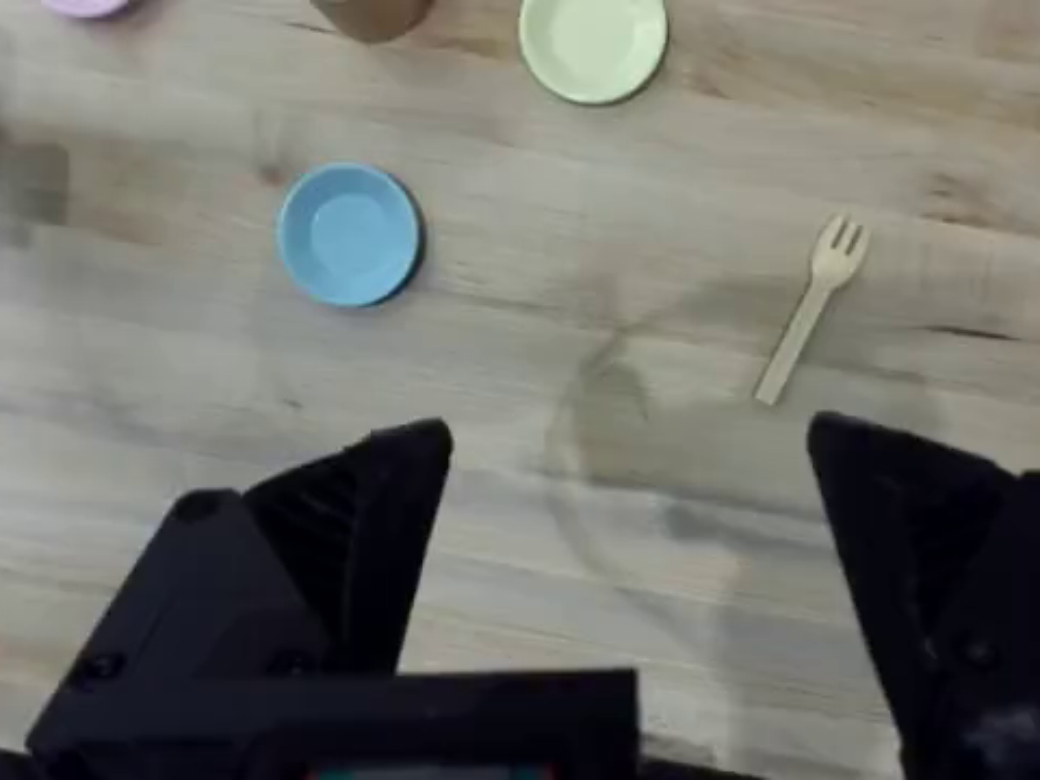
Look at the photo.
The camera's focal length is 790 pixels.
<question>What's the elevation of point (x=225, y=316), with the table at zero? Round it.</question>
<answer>0cm.</answer>
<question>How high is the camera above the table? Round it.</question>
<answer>45cm.</answer>
